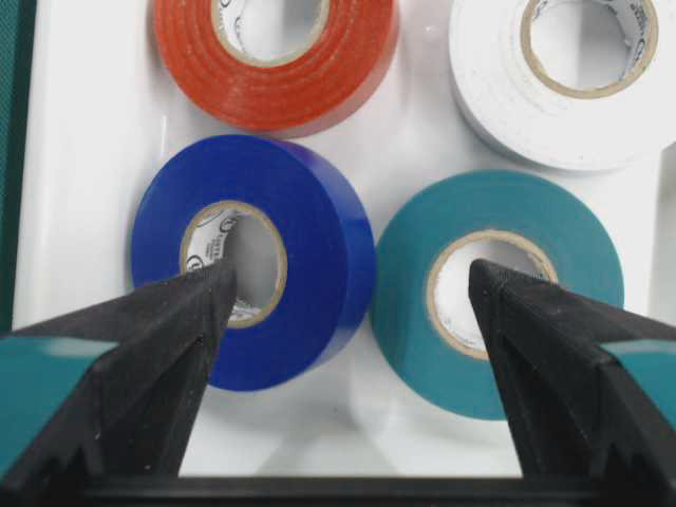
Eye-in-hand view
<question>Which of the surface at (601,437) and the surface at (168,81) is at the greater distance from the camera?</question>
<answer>surface at (168,81)</answer>
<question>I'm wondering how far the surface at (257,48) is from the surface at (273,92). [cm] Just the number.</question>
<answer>3</answer>
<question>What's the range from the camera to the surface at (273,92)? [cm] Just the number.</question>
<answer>20</answer>
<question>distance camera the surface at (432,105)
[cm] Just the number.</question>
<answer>21</answer>
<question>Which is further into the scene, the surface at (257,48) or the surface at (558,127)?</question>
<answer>surface at (257,48)</answer>
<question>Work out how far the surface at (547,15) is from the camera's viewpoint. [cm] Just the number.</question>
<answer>20</answer>
